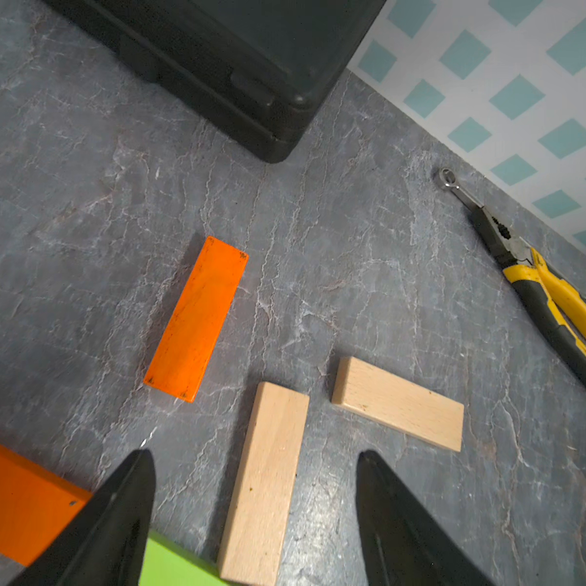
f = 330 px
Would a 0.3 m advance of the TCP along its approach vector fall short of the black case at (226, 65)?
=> No.
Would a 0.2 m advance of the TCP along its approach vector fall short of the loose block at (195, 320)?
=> No.
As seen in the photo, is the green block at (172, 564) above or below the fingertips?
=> Below.
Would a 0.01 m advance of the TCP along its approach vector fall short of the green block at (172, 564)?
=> Yes.
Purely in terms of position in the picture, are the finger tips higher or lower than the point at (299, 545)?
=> Higher.
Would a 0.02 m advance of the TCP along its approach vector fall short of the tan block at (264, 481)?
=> Yes.
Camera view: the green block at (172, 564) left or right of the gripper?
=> Left.
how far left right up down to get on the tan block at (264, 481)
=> Right: 0.006 m and down: 0.083 m.
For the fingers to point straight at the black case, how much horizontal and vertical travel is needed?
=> Left: 0.017 m and up: 0.109 m.
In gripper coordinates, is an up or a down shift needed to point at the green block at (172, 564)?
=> Down.
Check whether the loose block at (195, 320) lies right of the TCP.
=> No.
